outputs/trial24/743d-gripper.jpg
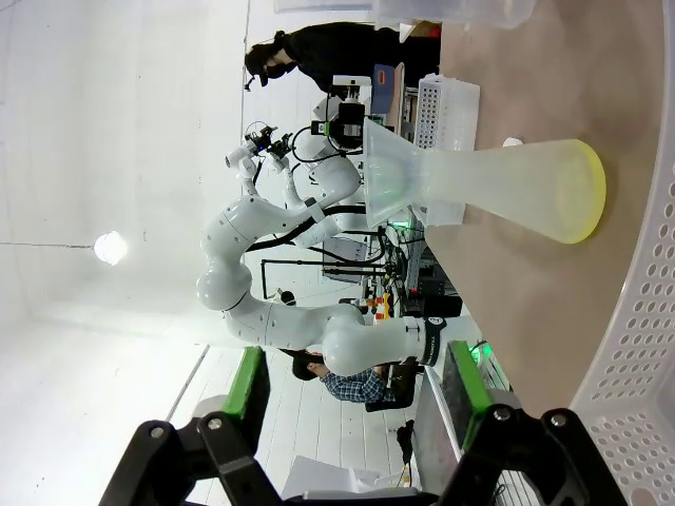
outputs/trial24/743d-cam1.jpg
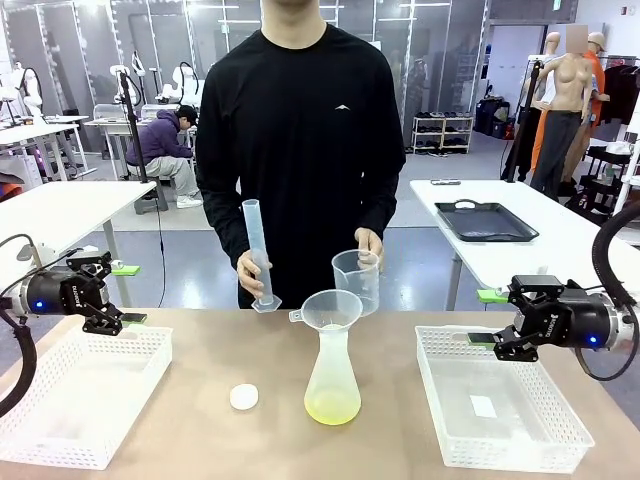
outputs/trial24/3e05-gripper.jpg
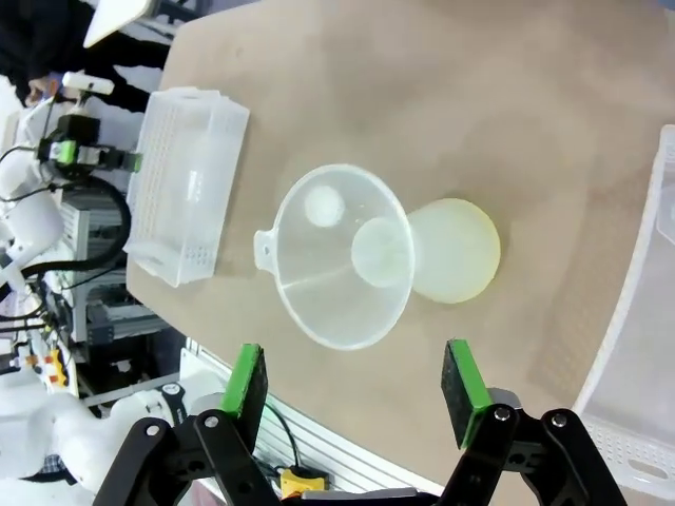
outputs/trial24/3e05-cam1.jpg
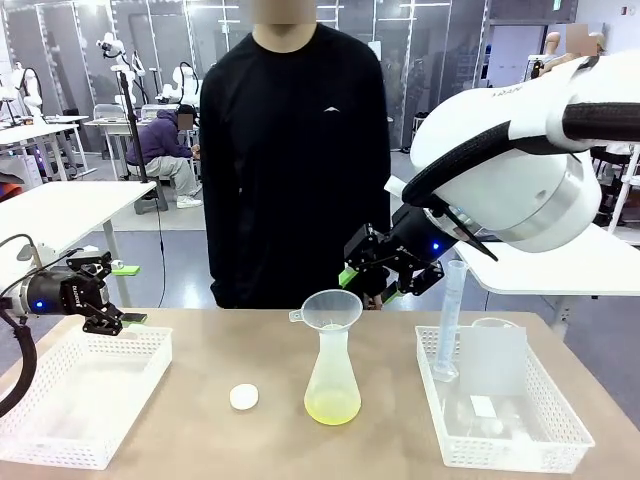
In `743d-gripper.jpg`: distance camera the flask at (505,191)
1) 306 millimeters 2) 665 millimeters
1)
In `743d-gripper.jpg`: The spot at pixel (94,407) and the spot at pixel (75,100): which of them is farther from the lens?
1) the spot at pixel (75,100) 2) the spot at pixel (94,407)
1)
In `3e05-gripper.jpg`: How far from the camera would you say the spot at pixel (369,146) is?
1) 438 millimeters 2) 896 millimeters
1)
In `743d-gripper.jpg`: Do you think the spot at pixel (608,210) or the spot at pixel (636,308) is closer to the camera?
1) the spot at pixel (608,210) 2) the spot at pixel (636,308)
2)
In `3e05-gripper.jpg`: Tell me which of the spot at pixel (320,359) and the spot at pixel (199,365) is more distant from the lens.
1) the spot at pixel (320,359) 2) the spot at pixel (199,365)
2)
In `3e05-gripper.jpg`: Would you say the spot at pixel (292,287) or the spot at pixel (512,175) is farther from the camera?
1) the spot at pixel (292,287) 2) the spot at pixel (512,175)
2)
